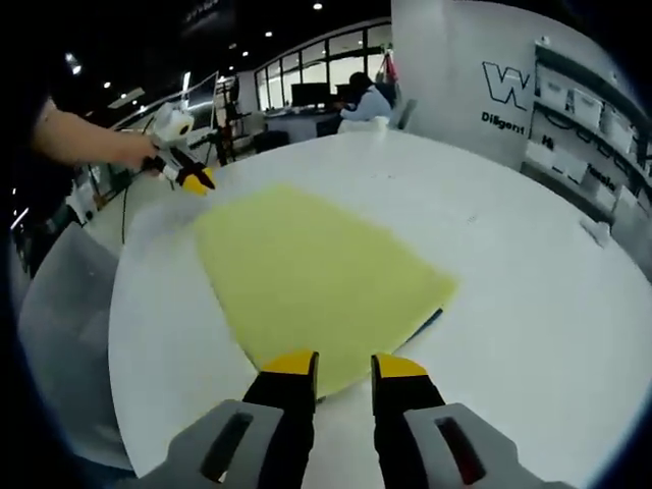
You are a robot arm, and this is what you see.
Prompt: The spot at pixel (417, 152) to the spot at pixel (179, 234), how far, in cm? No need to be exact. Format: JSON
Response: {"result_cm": 70}

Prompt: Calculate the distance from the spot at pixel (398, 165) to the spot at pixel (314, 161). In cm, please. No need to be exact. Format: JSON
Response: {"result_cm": 23}

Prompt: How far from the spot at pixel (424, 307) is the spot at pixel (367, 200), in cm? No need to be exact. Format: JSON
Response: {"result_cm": 23}

